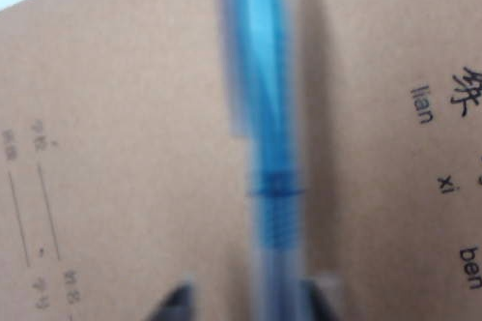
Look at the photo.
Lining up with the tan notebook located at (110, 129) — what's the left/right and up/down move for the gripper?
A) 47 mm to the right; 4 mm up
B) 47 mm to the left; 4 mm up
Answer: B) 47 mm to the left; 4 mm up
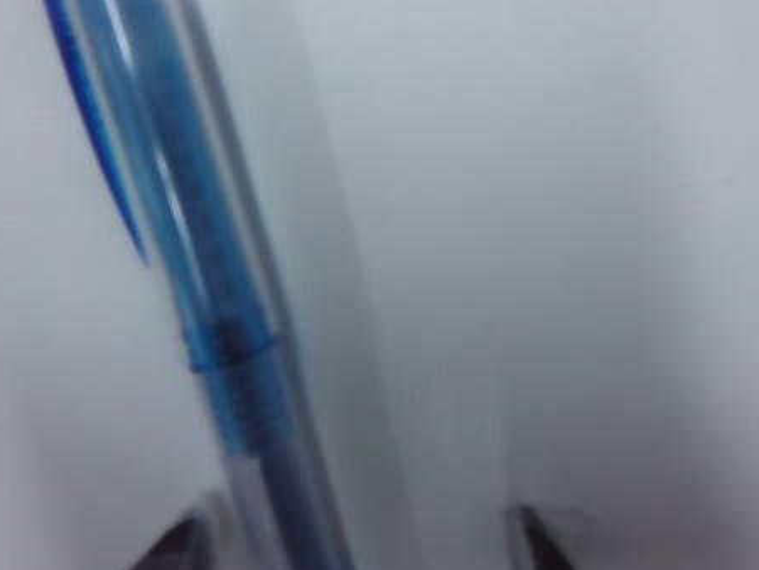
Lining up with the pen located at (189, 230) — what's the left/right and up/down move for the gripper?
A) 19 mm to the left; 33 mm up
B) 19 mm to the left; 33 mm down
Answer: A) 19 mm to the left; 33 mm up
